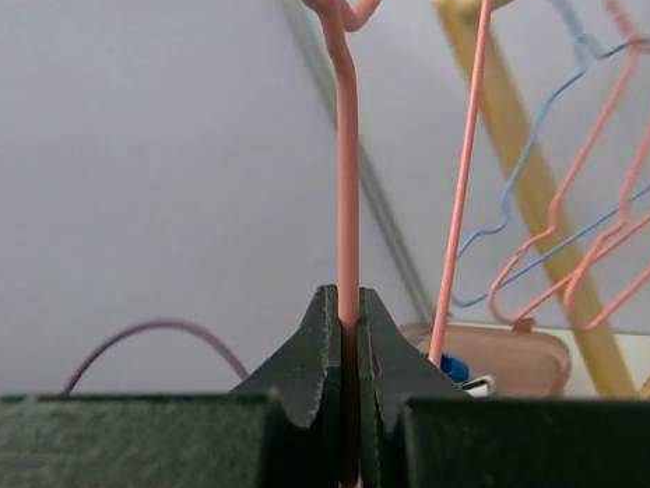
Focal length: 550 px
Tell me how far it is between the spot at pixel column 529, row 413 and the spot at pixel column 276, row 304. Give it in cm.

From the spot at pixel column 529, row 413 to the spot at pixel column 276, row 304 it is 99.9 centimetres.

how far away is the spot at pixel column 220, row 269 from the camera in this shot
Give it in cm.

From the lens, the spot at pixel column 220, row 269 is about 96.5 centimetres away.

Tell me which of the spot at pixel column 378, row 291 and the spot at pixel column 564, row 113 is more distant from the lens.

Between the spot at pixel column 378, row 291 and the spot at pixel column 564, row 113, the one lying at greater depth is the spot at pixel column 378, row 291.

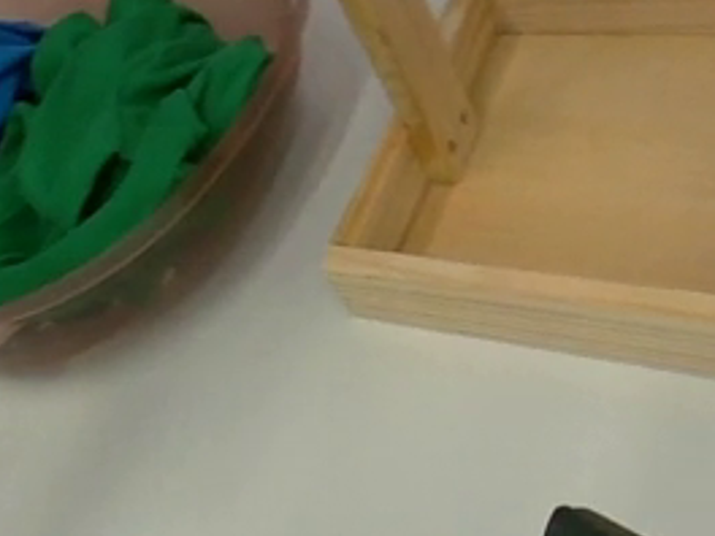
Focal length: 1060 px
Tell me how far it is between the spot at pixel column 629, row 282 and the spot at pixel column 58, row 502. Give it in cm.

From the spot at pixel column 629, row 282 to the spot at pixel column 58, row 502 it is 35.4 centimetres.

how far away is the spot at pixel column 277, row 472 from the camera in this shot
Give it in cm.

From the lens, the spot at pixel column 277, row 472 is about 58.3 centimetres away.

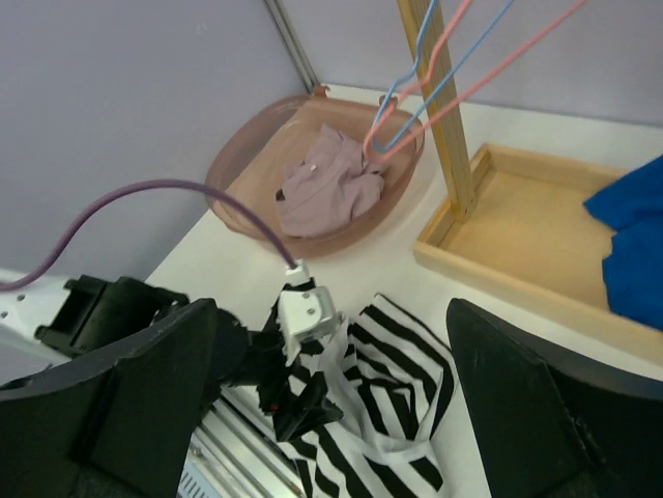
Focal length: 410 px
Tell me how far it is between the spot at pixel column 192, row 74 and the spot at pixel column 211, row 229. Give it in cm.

From the spot at pixel column 192, row 74 to the spot at pixel column 211, row 229 it is 33.0 centimetres.

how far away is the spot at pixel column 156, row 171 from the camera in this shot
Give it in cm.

From the lens, the spot at pixel column 156, row 171 is about 86.7 centimetres away.

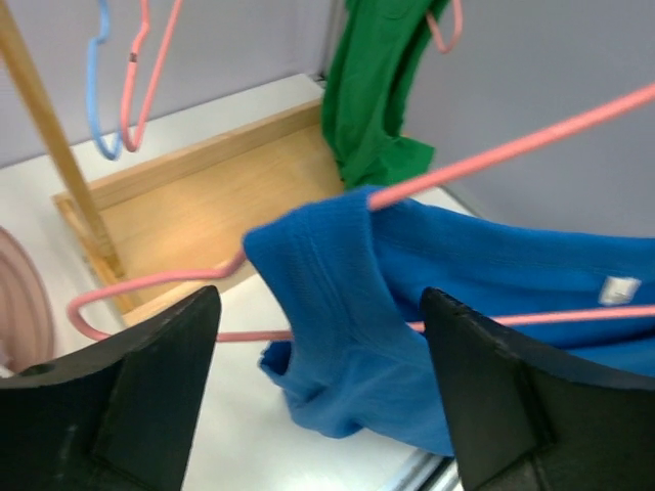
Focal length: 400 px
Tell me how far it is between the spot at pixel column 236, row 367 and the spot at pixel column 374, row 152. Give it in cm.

From the spot at pixel column 236, row 367 to the spot at pixel column 374, row 152 it is 34.2 centimetres.

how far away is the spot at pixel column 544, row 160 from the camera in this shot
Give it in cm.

From the lens, the spot at pixel column 544, row 160 is about 67.1 centimetres away.

